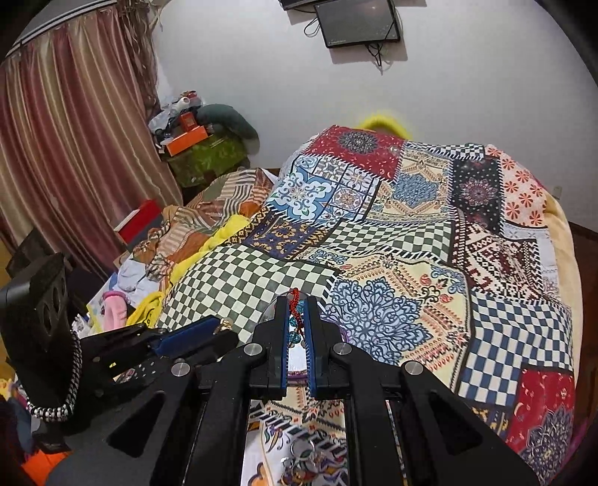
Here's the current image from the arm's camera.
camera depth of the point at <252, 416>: 181 mm
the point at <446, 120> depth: 875 mm
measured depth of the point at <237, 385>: 59 mm
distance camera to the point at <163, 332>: 149 mm
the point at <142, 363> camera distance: 130 mm
